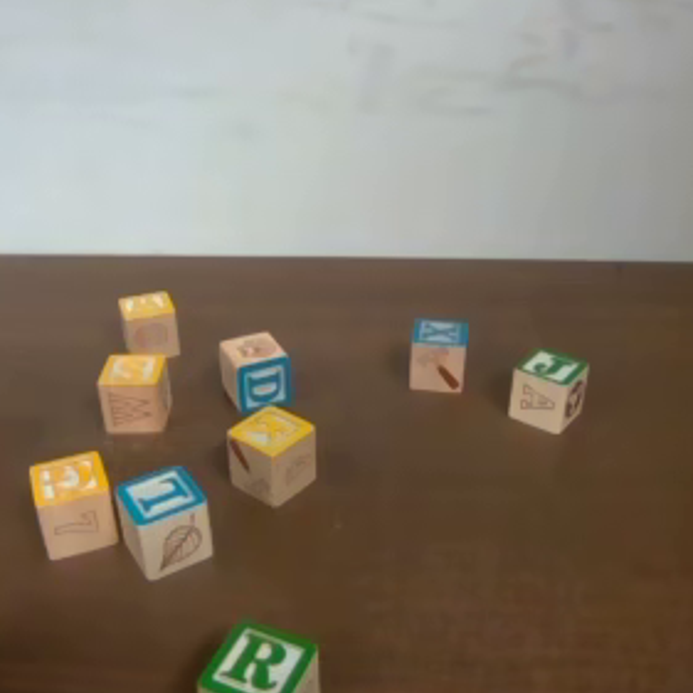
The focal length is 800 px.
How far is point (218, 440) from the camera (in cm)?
41.8
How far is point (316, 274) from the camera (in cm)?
59.7
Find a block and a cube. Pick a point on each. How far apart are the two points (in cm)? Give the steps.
Block: pixel (260, 689), depth ≈ 25.1 cm
Cube: pixel (161, 501), depth ≈ 32.9 cm
Difference across the image ≈ 6.6 cm
Depth difference = 32.9 - 25.1 = 7.8 cm
Distance = √(difference across the image² + depth difference²) = √(6.6² + 7.8²) = 10.2 cm
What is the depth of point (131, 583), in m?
0.33
